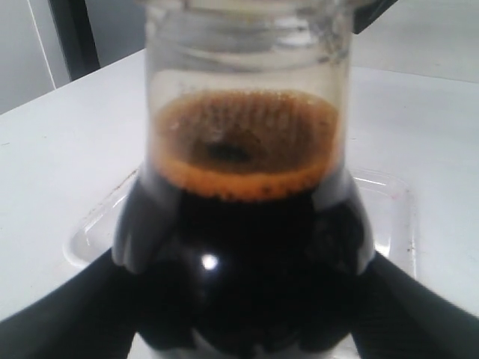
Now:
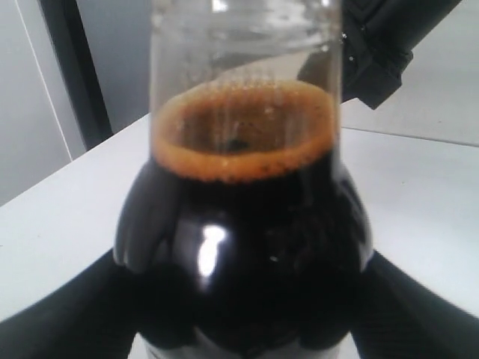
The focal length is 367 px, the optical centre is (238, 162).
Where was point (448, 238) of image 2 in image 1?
[444, 146]
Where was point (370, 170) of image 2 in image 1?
[370, 95]
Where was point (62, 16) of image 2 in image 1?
out of view
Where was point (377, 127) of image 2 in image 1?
[375, 62]
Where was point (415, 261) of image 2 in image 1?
[414, 161]
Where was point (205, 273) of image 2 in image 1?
moved
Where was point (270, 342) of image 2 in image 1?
on the gripper
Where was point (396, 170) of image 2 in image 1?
[394, 95]
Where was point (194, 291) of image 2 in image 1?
on the gripper
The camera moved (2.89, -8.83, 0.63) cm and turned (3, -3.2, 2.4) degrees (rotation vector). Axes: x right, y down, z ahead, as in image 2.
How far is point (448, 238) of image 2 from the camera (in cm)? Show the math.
In image 1: (444, 146)
Lens distortion: small
Corrected for the turn = (444, 146) rotated by (-3, 3.2, -2.4) degrees = (471, 156)
Shift in y = 156 - 238 = -82 px
Pixels from centre = 156 - 162 = -6 px
Depth = (focal length * move down - pixels from centre * move ahead) / shift = (367 * (-8.83) - (-6) * 0.63) / (-82) = (-3240.61 - (-3.78)) / (-82) = -3236.83 / (-82) = 39.5 cm
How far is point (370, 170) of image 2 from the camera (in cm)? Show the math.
In image 1: (370, 95)
Lens distortion: small
Corrected for the turn = (370, 95) rotated by (-3, 3.2, -2.4) degrees = (390, 107)
Shift in y = 107 - 170 = -63 px
Pixels from centre = 107 - 162 = -55 px
Depth = (focal length * move down - pixels from centre * move ahead) / shift = (367 * (-8.83) - (-55) * 0.63) / (-63) = (-3240.61 - (-34.65)) / (-63) = -3205.96 / (-63) = 50.9 cm
